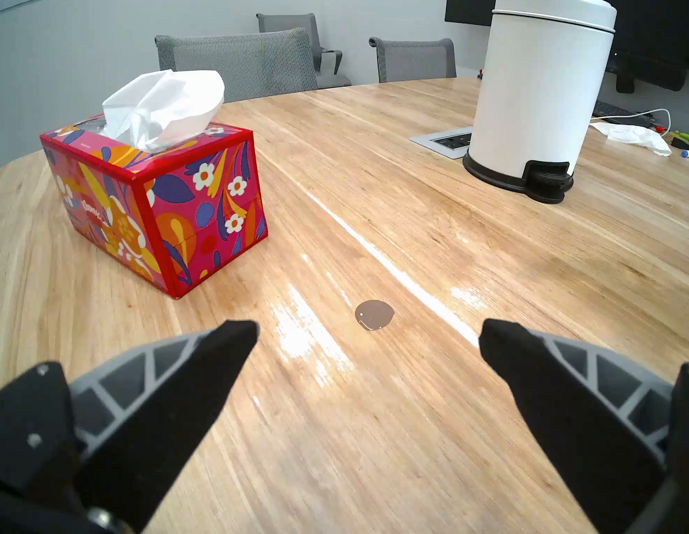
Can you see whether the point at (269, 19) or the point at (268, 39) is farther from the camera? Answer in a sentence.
Comparing how far the point at (269, 19) and the point at (268, 39) are from the camera, the farther is the point at (269, 19).

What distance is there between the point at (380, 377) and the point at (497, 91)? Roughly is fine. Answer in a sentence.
distance from the point at (380, 377) to the point at (497, 91) is roughly 42 cm

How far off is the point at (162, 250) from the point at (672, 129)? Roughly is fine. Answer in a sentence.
The point at (162, 250) lies at a distance from the point at (672, 129) of about 145 cm.

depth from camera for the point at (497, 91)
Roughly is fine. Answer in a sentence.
The z-distance from the camera to the point at (497, 91) is 43 cm.

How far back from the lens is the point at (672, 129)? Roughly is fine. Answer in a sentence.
Along the camera's viewing axis, the point at (672, 129) is 88 cm out.

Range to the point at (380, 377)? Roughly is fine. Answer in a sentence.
The camera sees the point at (380, 377) at a depth of 25 cm.

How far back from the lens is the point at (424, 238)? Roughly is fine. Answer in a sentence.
The estimated depth of the point at (424, 238) from the camera is 38 cm.

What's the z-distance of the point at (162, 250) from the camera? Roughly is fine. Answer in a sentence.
Judging by eye, the point at (162, 250) is 28 cm from the camera.

